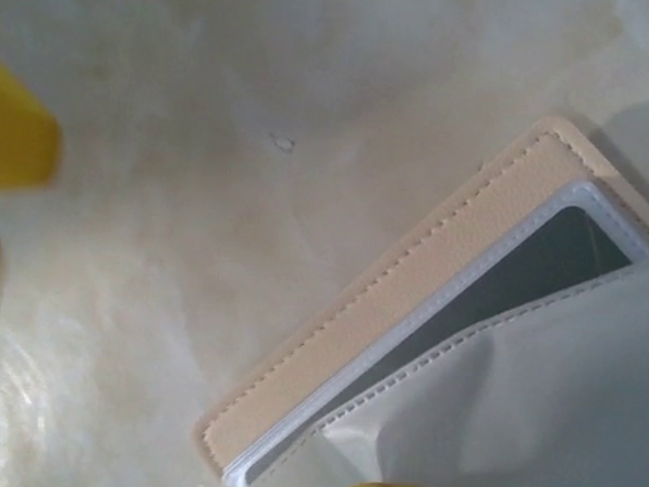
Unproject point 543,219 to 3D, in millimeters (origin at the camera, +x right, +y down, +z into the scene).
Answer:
(42, -5, 112)

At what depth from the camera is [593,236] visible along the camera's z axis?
0.11 meters

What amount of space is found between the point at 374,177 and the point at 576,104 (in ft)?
0.15

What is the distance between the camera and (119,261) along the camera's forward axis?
6.37 inches

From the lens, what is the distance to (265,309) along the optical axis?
0.14 meters

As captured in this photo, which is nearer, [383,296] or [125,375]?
[383,296]

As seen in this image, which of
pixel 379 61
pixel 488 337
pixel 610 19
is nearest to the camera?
pixel 488 337

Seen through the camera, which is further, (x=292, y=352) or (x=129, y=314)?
(x=129, y=314)

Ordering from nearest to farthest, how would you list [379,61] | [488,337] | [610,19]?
[488,337] → [610,19] → [379,61]

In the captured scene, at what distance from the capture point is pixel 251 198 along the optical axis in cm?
14.7

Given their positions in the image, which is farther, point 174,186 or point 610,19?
point 174,186

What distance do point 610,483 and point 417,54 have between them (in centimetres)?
9.6

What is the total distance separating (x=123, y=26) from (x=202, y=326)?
0.290 ft

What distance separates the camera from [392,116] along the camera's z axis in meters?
0.14

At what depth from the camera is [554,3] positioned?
0.12 m

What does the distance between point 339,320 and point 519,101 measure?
0.196ft

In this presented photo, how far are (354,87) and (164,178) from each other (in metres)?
0.06

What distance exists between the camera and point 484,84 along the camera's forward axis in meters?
0.13

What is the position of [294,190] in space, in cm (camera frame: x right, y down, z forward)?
(-0.7, -1.2, 14.3)

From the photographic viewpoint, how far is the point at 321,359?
13.2 centimetres

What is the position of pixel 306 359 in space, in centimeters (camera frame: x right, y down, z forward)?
(-0.4, 2.6, 13.4)

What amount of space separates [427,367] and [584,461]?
3.1cm

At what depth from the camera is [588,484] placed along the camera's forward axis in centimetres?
9.3
